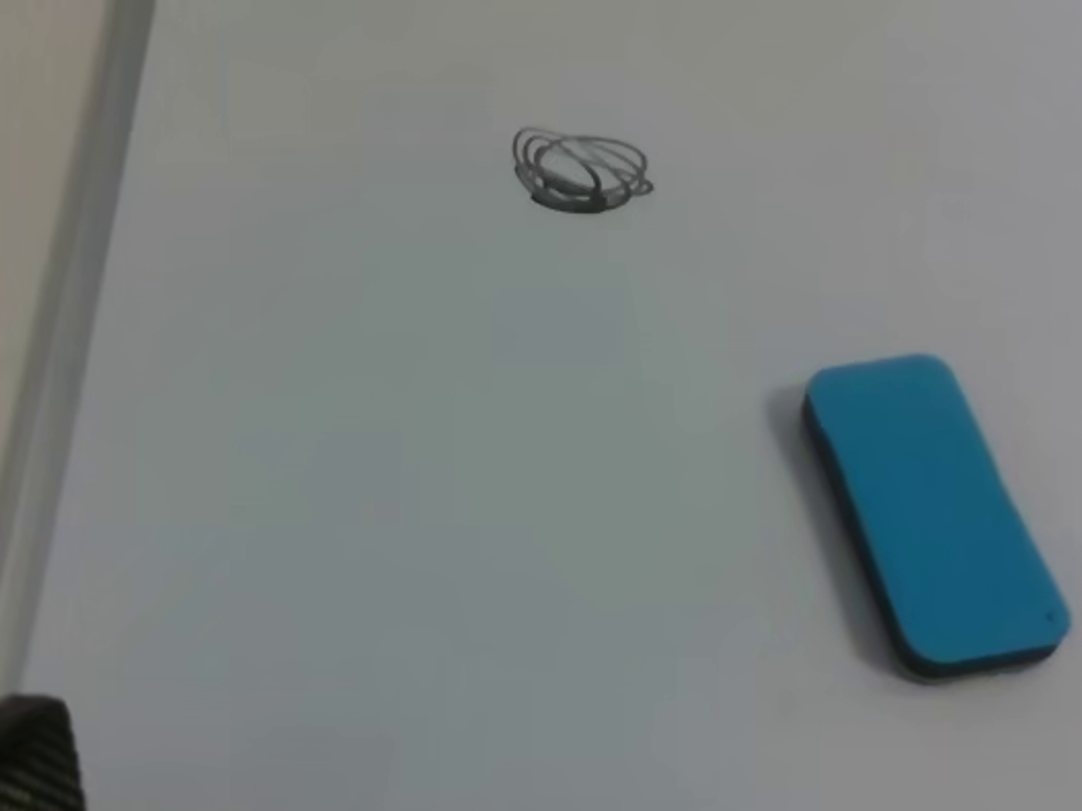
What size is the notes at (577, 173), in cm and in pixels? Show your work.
Actual size ≈ 6.4 cm
Edge pixels: (515, 165), (652, 184)
Size in pixels = sqrt((652 - 515)^2 + (184 - 165)^2) = 138 px
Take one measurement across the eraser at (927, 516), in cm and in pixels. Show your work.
Actual size ≈ 5.9 cm
Edge pixels: (854, 546), (1005, 486)
Size in pixels = sqrt((1005 - 854)^2 + (546 - 486)^2) = 162 px
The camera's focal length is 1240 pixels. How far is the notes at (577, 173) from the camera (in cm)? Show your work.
Distance from the camera = focal length * actual size / size in pixels = 1240 * 6.4 / 138 = 57.5 cm
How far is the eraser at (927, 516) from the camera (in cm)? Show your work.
Distance from the camera = focal length * actual size / size in pixels = 1240 * 5.9 / 162 = 45.2 cm
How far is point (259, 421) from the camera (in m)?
0.514
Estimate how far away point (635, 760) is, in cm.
43.4
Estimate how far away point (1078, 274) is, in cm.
53.2
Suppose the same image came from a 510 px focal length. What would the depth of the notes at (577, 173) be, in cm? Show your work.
Distance from the camera = focal length * actual size / size in pixels = 510 * 6.4 / 138 = 23.7 cm
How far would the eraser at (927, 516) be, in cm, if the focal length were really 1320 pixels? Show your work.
Distance from the camera = focal length * actual size / size in pixels = 1320 * 5.9 / 162 = 48.1 cm
